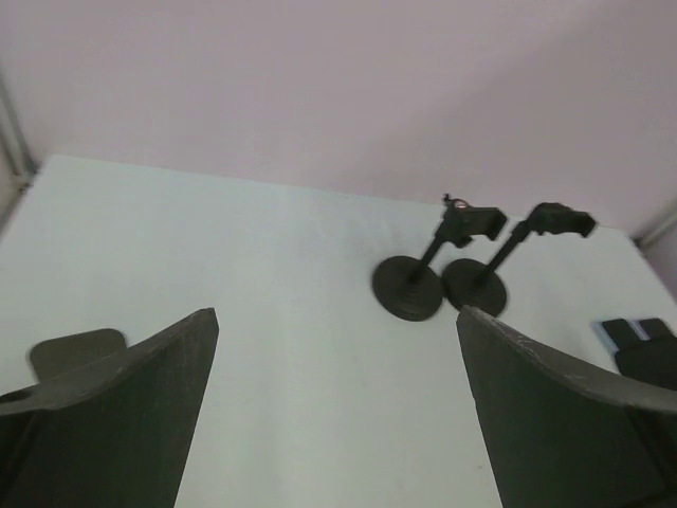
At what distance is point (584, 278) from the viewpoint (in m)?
0.75

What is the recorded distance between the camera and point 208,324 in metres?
0.14

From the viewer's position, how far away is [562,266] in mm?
757

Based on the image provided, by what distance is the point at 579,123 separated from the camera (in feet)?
2.18

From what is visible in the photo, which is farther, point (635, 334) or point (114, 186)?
point (635, 334)

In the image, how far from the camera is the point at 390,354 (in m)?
0.54

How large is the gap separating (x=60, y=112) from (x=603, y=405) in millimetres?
688

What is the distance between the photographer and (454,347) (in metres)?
0.58

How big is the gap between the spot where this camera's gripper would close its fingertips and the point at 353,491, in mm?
356

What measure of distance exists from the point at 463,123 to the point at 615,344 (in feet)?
1.39

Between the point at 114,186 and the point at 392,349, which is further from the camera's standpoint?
the point at 114,186

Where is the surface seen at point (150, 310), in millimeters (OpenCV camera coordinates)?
(-229, 64, 492)

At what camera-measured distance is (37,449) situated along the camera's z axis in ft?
0.21

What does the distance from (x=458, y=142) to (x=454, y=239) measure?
10.61 inches

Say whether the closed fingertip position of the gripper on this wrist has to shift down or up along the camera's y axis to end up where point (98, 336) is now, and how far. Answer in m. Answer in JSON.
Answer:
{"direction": "down", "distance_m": 0.044}

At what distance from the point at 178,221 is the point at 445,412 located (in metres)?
0.44

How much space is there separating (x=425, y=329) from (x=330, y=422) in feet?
0.64

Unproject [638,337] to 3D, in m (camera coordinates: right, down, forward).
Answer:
(0.487, 0.131, 0.673)

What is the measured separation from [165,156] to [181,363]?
58.8 centimetres

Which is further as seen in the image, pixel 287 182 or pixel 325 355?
pixel 287 182

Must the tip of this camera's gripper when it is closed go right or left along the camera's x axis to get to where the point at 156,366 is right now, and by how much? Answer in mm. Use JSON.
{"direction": "left", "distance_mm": 45}

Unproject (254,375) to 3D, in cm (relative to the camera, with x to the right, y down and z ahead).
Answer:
(-10.2, 13.6, 47.6)

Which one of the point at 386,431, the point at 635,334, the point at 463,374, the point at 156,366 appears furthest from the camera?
the point at 635,334

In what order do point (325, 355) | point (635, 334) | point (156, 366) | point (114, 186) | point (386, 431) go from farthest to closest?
point (635, 334)
point (114, 186)
point (325, 355)
point (386, 431)
point (156, 366)

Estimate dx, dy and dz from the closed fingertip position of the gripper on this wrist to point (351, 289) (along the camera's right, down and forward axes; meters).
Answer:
(0.015, 0.029, 0.444)

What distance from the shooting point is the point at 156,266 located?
533 mm

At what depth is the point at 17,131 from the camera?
22.14 inches
